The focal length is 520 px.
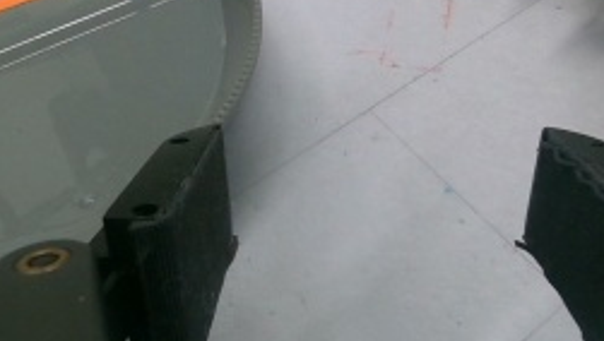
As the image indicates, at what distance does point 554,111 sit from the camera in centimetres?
18.2

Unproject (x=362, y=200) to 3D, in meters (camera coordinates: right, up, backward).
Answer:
(0.020, -0.010, -0.169)

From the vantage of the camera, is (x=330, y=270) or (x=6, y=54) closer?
(x=330, y=270)

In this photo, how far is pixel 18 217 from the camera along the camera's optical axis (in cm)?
17.7

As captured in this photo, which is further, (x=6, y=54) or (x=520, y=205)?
(x=6, y=54)

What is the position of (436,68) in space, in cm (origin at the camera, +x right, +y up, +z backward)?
(5.1, 3.8, -19.8)

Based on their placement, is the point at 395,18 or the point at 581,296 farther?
the point at 395,18

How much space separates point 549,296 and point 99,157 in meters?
0.154

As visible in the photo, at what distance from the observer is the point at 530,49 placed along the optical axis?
199mm

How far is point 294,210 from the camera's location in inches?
6.68

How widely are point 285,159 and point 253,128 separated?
0.018 metres

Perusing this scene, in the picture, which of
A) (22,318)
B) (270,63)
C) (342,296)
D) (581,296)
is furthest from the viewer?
(270,63)

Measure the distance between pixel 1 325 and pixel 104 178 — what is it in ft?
0.399

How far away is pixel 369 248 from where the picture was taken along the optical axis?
160 mm

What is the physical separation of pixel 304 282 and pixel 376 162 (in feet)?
0.160

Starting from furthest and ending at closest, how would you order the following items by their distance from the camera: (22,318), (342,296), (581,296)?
(342,296) → (581,296) → (22,318)

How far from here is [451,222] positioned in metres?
0.162

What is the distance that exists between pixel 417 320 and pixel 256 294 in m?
0.048

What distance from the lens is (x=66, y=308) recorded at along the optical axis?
0.068m

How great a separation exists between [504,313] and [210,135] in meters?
0.098

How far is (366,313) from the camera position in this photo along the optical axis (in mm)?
148

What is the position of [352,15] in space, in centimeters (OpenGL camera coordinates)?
(2.1, 6.3, -21.7)

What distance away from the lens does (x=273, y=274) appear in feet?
0.517
